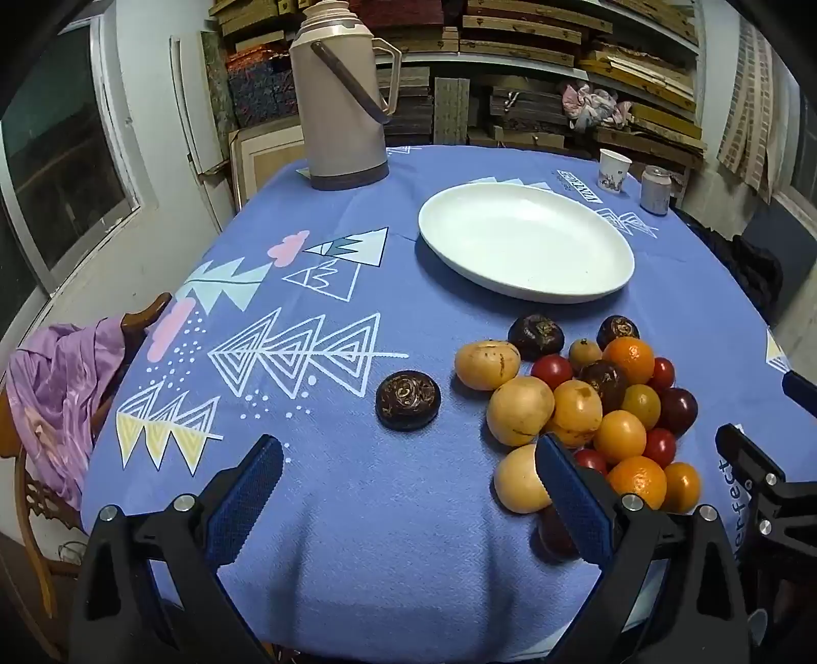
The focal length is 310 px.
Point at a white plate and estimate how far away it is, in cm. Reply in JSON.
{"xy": [529, 243], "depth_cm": 34.5}
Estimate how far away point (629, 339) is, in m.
0.199
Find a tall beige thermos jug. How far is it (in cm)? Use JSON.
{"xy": [344, 111], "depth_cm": 40.5}
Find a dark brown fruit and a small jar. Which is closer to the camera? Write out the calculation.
Dark brown fruit: pixel (407, 400), depth ≈ 20.2 cm
Small jar: pixel (656, 183), depth ≈ 39.2 cm
Compare the depths: 20.2 < 39.2
Answer: dark brown fruit
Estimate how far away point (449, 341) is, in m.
0.259
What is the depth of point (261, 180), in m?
1.303
